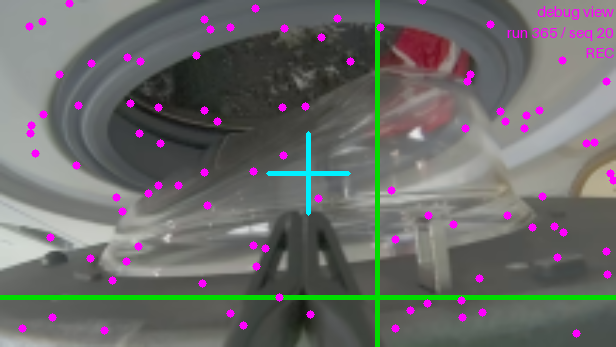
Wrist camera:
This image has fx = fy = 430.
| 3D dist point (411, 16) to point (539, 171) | 24.3 cm |
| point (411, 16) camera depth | 20.5 cm |
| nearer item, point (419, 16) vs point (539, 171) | Point (419, 16) |
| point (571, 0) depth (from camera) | 20.3 cm |
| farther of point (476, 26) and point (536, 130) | Point (536, 130) |
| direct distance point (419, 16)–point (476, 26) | 3.1 cm |
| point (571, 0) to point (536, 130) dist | 14.6 cm |
